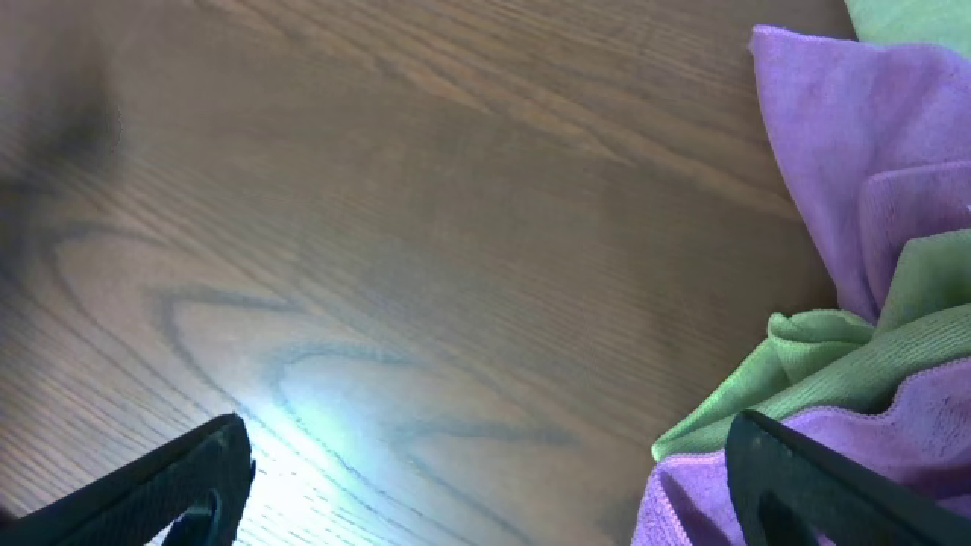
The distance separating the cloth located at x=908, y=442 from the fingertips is twenty-three centimetres.
